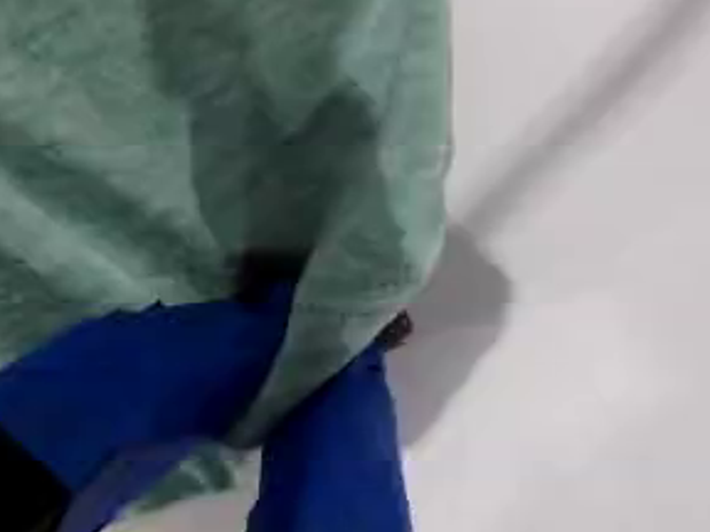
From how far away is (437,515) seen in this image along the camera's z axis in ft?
0.707

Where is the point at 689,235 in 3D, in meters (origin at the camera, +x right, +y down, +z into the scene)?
(0.049, -0.004, 0.181)

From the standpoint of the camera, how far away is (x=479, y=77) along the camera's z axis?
175 mm

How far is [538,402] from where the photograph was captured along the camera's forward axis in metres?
0.200

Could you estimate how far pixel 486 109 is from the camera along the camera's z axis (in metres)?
0.177

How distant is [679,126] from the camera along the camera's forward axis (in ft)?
0.569

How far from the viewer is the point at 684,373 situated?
0.630 ft

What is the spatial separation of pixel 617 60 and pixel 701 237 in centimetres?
3.0

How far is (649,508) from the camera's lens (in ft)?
0.677

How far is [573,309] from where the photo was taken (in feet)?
0.624

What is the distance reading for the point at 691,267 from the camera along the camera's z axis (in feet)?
0.602

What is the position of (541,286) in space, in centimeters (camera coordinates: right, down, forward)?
(2.9, 0.3, 19.0)

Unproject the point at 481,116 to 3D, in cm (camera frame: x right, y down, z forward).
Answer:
(1.8, -2.1, 17.8)
